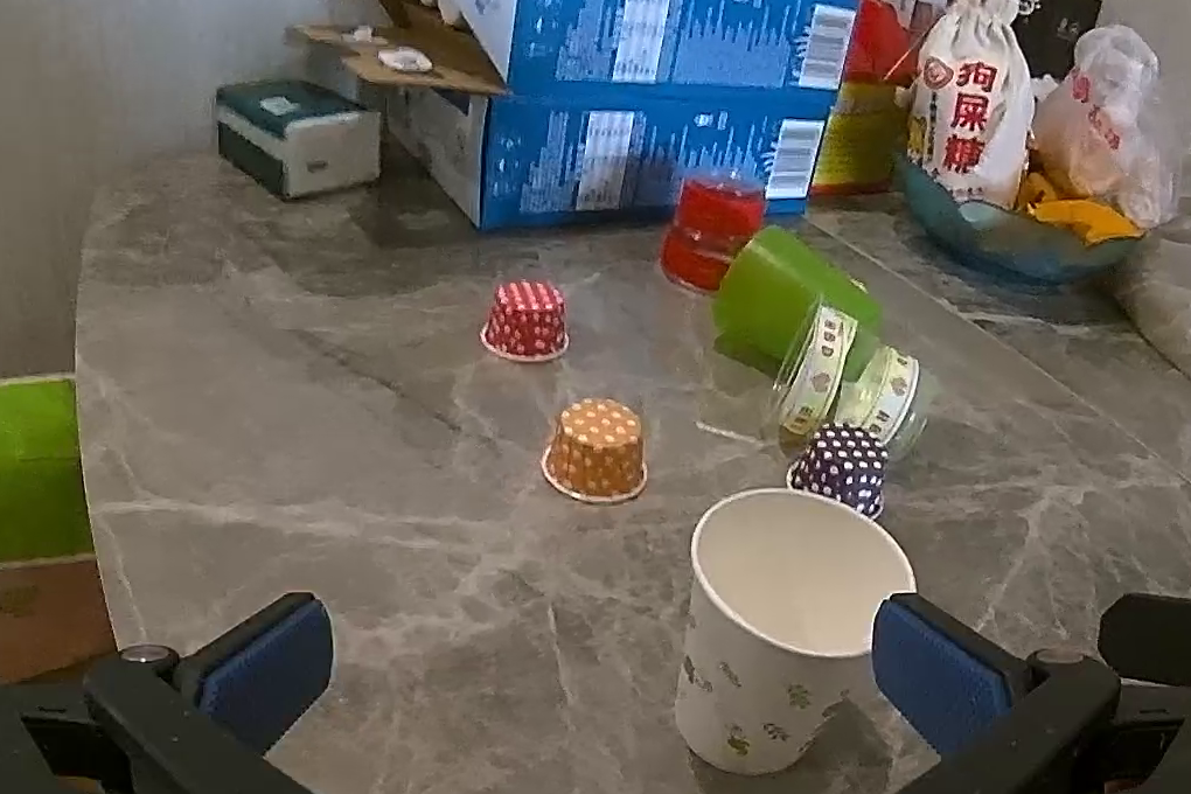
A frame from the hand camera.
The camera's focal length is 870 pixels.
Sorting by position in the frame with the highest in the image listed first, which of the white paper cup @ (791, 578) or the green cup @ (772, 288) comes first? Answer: the green cup
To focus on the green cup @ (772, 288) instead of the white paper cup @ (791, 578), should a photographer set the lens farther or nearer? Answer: farther
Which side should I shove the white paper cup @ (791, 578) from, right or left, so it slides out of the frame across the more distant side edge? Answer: right
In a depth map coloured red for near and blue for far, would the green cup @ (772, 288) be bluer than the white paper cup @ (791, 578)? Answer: yes
